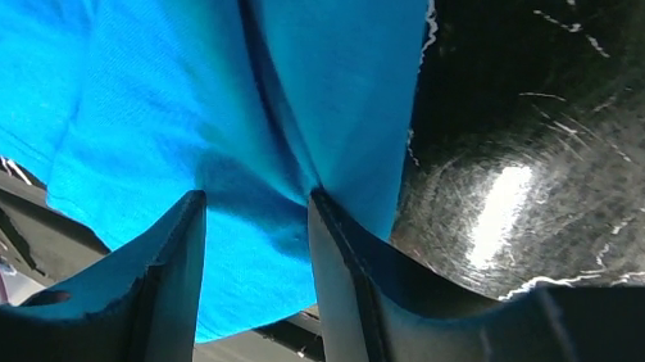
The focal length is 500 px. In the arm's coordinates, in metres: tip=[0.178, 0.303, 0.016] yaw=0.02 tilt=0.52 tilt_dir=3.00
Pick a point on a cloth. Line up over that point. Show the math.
Cloth: pixel (145, 12)
Going straight down, the gripper lands at: (256, 204)
Offset right in the picture: about -0.028 m
Offset up in the picture: about 0.058 m
Picture right, in the arm's axes = (cos(yaw), sin(yaw)) = (cos(0.02), sin(0.02)) = (1.000, 0.020)
Picture up, in the arm's axes = (-sin(yaw), cos(yaw)) = (-0.020, 1.000)
Move = offset right * picture right + offset up * picture up = -0.028 * (1.000, 0.020) + 0.058 * (-0.020, 1.000) = (-0.029, 0.057) m
Goal = tip + move = (0.178, 0.303) + (-0.029, 0.057) = (0.149, 0.360) m
Length of the move = sqrt((-0.029)^2 + 0.057^2) = 0.064 m
Lined up already (within 0.02 m)? 0.064 >= 0.02, so no
